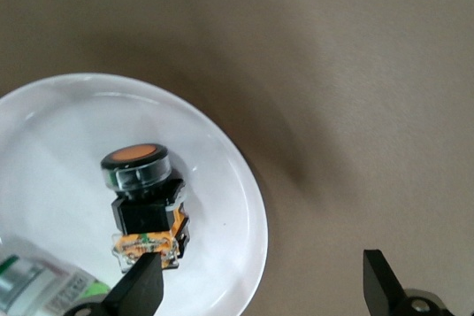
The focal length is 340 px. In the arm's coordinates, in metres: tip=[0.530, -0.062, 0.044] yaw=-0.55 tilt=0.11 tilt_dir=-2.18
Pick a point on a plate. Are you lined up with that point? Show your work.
Plate: pixel (225, 210)
Spot straight below the gripper: (265, 222)
Gap right in the picture: about -0.026 m
Gap up in the picture: about 0.000 m
Picture right, in the arm's axes = (cos(yaw), sin(yaw)) = (cos(-0.55), sin(-0.55)) = (0.853, -0.523)
Picture up, in the arm's axes = (-sin(yaw), cos(yaw)) = (0.523, 0.853)
Move = gap right * picture right + gap up * picture up = -0.026 * (0.853, -0.523) + 0.000 * (0.523, 0.853) = (-0.022, 0.014) m
Goal = tip + move = (0.530, -0.062) + (-0.022, 0.014) = (0.508, -0.048) m
Length of the move = sqrt((-0.022)^2 + 0.014^2) = 0.026 m
Lined up (within 0.02 m)? 0.026 >= 0.02, so no
